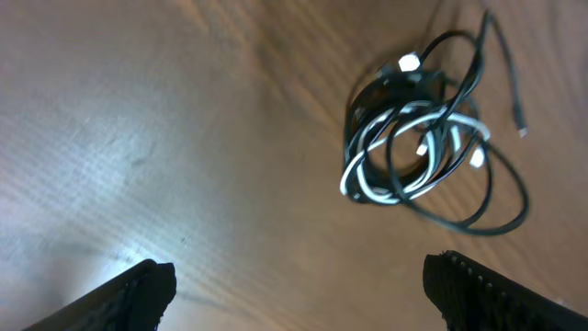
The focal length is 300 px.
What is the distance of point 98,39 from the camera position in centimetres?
19.8

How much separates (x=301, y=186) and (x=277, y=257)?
7.3cm

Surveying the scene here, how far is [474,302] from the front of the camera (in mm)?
76

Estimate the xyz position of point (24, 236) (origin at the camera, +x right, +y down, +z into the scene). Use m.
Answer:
(-0.204, 0.053, 0.221)

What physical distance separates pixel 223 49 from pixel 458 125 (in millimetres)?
206

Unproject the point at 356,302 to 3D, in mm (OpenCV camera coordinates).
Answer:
(64, 146, 319)

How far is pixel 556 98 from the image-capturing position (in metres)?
0.310

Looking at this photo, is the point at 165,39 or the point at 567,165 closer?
the point at 165,39

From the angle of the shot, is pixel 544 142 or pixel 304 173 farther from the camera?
pixel 544 142

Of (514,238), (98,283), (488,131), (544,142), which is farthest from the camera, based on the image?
(514,238)

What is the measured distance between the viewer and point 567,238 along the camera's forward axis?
1.242 ft

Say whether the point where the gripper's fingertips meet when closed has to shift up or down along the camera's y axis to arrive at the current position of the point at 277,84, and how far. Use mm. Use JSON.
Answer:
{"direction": "up", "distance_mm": 98}

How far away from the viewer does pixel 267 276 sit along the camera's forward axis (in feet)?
0.927

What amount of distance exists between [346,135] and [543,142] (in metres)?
0.235

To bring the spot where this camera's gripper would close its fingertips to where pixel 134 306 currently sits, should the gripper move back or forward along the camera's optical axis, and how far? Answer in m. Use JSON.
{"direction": "back", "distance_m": 0.018}

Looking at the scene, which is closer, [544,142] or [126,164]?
[126,164]

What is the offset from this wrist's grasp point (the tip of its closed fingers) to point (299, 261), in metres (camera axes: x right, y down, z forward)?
(0.003, 0.058, 0.192)

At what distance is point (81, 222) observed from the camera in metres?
0.228

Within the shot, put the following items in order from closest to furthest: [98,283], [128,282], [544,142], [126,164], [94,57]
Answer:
[128,282]
[94,57]
[126,164]
[98,283]
[544,142]

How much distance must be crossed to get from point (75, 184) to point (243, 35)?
16.6 centimetres

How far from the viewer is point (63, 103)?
8.00 inches

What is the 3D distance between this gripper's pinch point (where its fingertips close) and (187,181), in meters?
0.170

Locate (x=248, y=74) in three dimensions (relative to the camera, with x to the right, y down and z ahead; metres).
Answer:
(-0.037, -0.070, 0.228)

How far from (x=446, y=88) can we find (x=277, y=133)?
0.163 meters

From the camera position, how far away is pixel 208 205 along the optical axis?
0.817ft

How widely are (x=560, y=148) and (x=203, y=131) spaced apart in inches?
15.08

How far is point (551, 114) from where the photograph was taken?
31.5 cm
